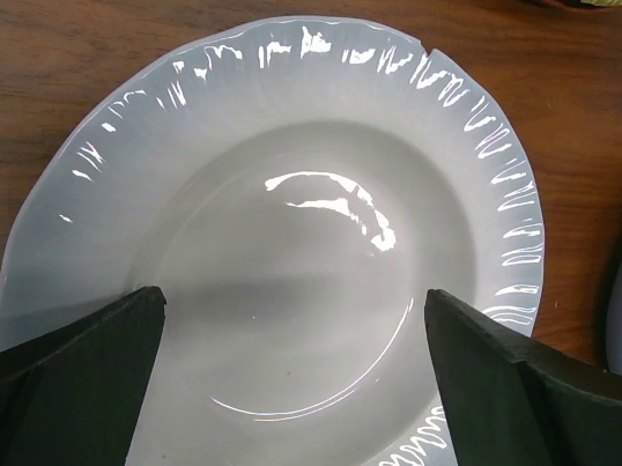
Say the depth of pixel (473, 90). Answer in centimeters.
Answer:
Looks like 16.3 centimeters.
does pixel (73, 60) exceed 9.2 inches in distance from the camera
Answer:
Nope.
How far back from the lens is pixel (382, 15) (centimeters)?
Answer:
Estimated at 18.7 centimeters.
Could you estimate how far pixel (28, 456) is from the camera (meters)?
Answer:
Close to 0.080 meters.
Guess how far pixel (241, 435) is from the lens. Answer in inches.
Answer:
Approximately 7.3 inches.
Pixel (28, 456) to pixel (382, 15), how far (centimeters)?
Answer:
Best guess: 18.7 centimeters.
